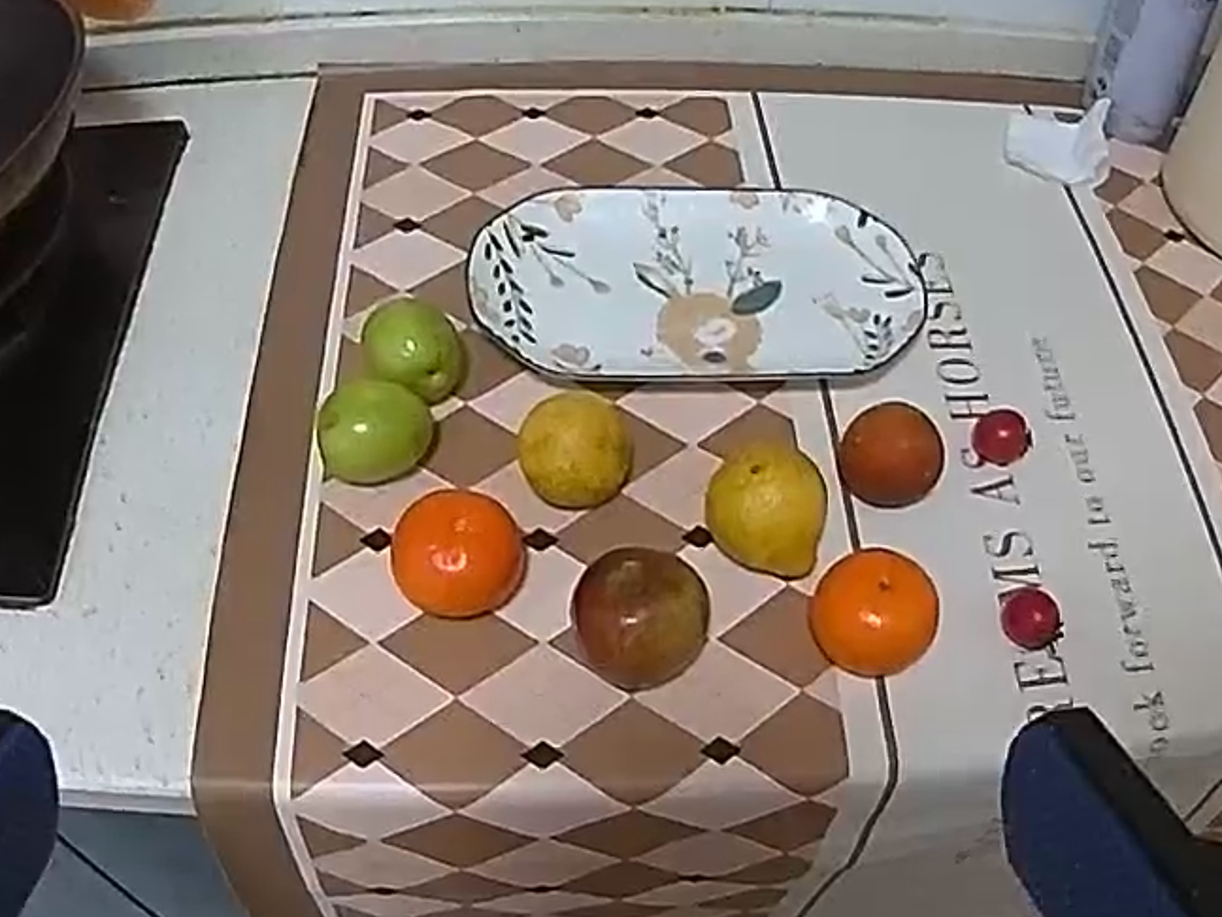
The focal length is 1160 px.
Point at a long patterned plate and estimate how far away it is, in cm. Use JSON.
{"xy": [696, 287], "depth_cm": 69.8}
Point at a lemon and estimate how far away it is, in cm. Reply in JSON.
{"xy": [766, 508], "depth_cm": 54.8}
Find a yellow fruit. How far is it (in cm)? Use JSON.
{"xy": [574, 448], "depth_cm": 57.5}
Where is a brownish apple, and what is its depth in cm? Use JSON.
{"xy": [640, 612], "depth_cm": 50.6}
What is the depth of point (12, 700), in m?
0.528
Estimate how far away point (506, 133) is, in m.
0.809
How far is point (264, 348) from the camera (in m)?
0.679
